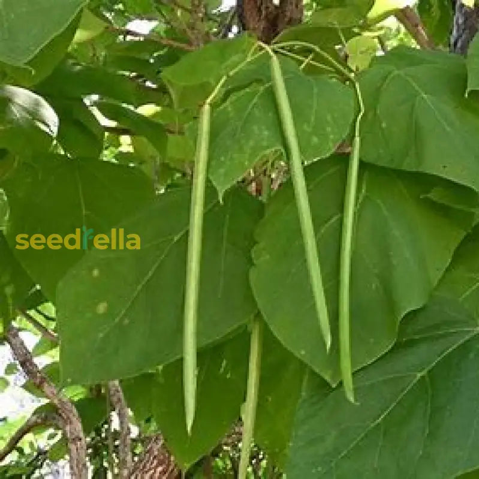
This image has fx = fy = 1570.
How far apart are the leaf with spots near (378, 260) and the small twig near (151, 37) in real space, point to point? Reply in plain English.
The leaf with spots near (378, 260) and the small twig near (151, 37) are 0.78 m apart.
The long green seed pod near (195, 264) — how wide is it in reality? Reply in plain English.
The long green seed pod near (195, 264) measures 0.01 m across.
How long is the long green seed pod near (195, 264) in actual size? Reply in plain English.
At full length, the long green seed pod near (195, 264) measures close to 0.28 m.
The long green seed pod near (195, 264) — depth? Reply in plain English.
The camera's distance to the long green seed pod near (195, 264) comes out to 1.33 m.
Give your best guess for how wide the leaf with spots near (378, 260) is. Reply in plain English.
The real-world width of the leaf with spots near (378, 260) is close to 0.18 m.
